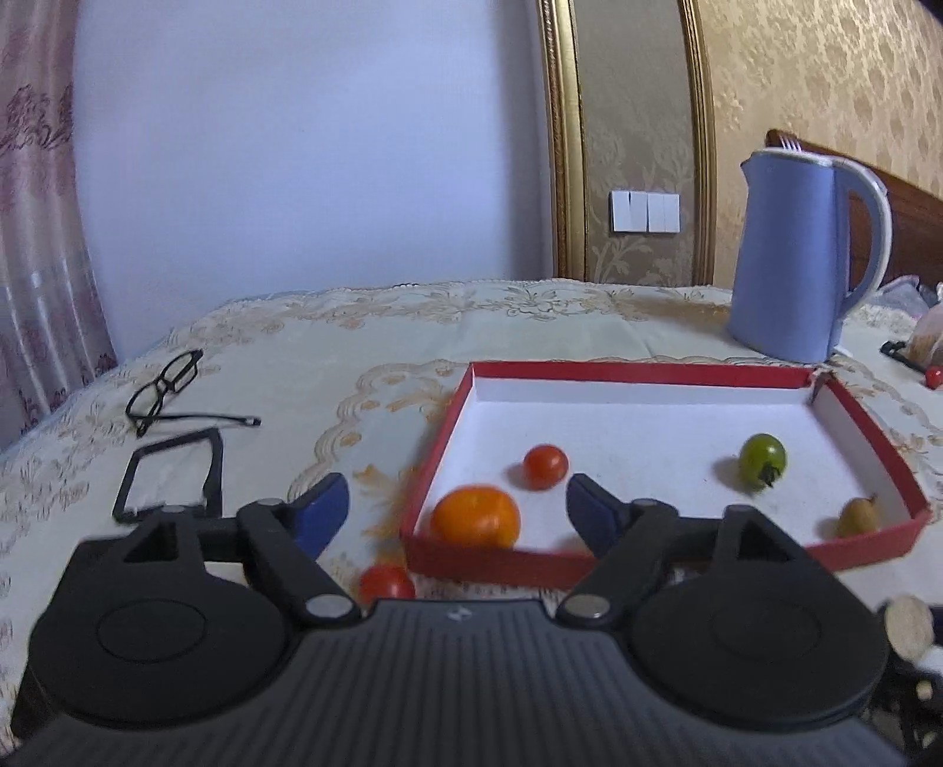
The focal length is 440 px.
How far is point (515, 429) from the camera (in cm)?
32.4
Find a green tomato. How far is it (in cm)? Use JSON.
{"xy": [761, 462], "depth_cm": 22.3}
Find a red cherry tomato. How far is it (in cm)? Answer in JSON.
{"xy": [545, 462], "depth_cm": 25.5}
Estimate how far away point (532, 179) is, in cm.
93.1
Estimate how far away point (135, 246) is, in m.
0.896
